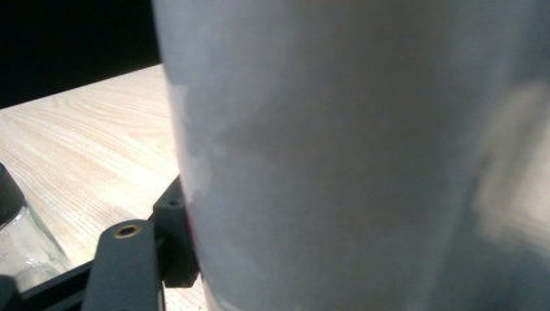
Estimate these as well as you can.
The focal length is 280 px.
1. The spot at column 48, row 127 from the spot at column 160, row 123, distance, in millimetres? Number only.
147
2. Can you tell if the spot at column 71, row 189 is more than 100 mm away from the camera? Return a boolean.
True
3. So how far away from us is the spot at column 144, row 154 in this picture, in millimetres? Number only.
278
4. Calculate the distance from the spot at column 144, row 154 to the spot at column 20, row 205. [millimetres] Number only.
173
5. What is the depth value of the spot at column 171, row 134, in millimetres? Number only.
315
